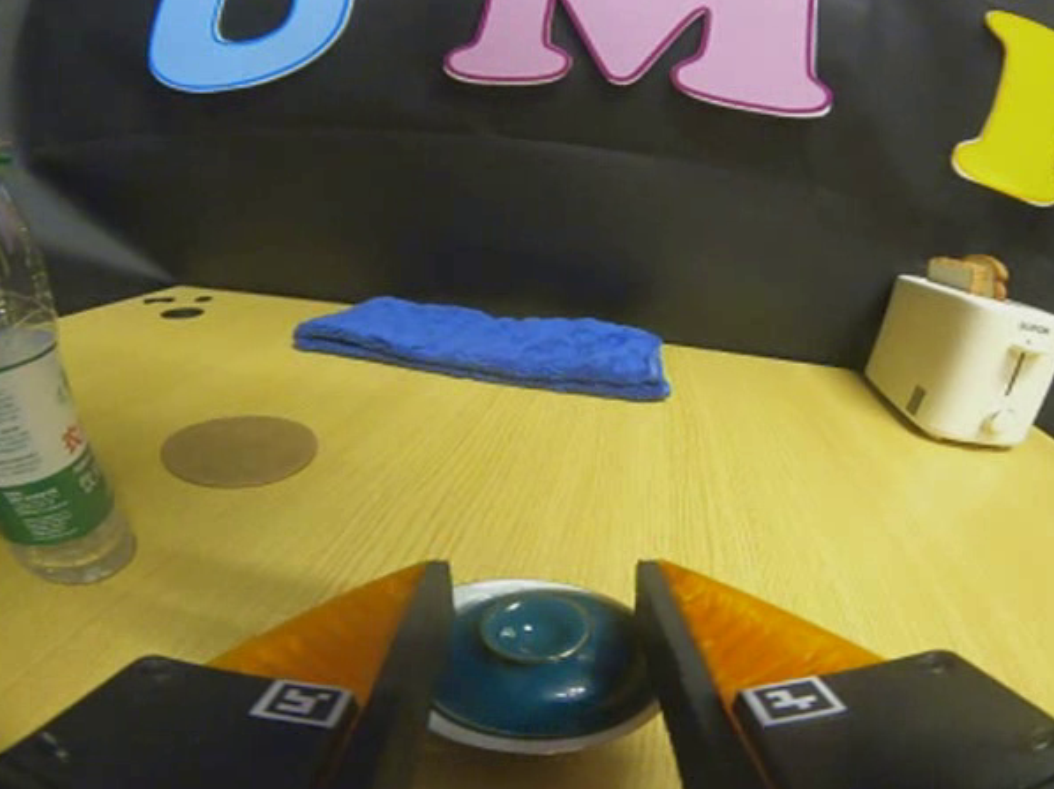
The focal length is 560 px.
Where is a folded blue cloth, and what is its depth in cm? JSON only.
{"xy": [486, 346], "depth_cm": 54.8}
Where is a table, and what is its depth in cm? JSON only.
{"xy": [786, 512], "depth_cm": 32.5}
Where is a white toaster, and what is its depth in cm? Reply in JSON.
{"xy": [968, 359], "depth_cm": 42.8}
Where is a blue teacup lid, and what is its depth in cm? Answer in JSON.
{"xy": [539, 652], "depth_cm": 12.2}
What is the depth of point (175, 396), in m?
0.389
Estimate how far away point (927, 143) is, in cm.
48.5
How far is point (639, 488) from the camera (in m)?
0.346
